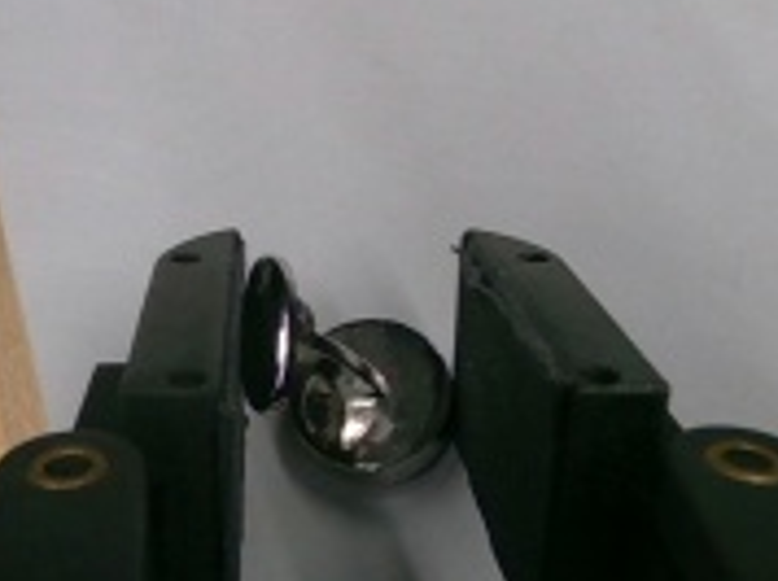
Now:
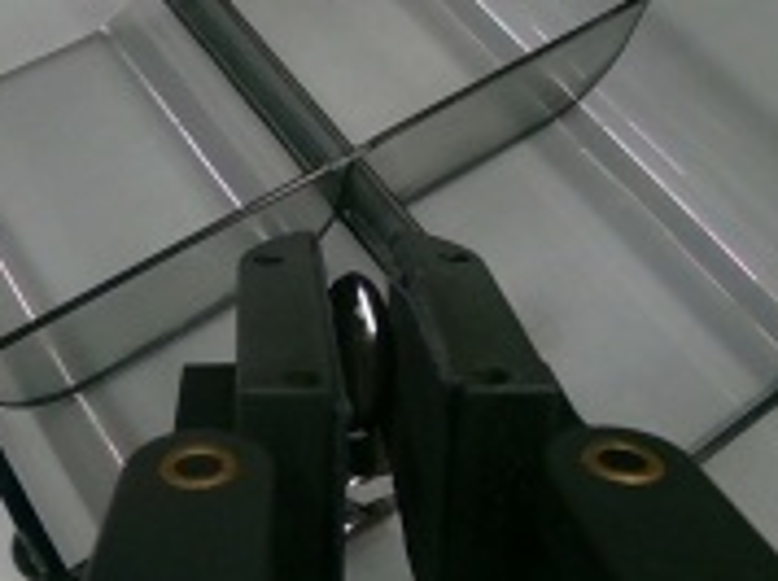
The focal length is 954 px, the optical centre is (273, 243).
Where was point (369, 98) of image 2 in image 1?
out of view
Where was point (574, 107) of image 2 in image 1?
out of view
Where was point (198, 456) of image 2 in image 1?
on the gripper
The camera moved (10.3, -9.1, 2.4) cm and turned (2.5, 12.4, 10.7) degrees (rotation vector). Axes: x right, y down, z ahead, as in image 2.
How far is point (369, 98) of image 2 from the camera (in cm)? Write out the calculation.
In image 1: out of view, so can't triangulate
Estimated depth ≈ 16.9 cm
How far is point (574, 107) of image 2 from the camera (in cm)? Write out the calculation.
In image 1: out of view, so can't triangulate
Estimated depth ≈ 16.9 cm
